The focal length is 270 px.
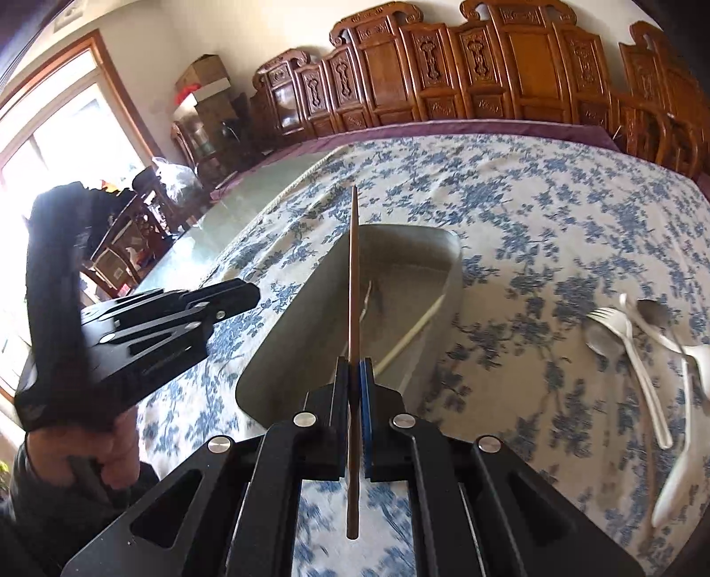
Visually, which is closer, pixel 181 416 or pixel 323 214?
pixel 181 416

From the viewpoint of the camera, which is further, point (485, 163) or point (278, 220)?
point (278, 220)

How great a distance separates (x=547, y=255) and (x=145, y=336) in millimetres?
335

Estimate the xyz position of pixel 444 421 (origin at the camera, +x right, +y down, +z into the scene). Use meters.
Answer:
(0.065, 0.088, 0.175)

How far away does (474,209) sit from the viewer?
31.3 centimetres

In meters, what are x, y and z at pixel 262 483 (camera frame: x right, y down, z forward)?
(-0.022, 0.043, 0.051)

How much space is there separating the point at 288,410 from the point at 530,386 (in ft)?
0.657

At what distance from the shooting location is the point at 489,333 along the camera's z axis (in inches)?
8.09

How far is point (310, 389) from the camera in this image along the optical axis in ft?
0.756

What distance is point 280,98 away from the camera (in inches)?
53.67

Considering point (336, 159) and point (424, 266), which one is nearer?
point (424, 266)

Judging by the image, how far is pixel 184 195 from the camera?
57.76 inches

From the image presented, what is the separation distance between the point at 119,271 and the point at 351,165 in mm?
1196

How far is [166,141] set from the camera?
58.36 inches

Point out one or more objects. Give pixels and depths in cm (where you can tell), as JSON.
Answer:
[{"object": "dark brown chopstick", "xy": [354, 266]}, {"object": "tray", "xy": [311, 311], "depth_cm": 25.0}]

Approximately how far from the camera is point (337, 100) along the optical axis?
1.204m

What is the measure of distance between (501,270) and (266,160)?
164.7 centimetres

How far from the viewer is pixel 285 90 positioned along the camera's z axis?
1304 mm
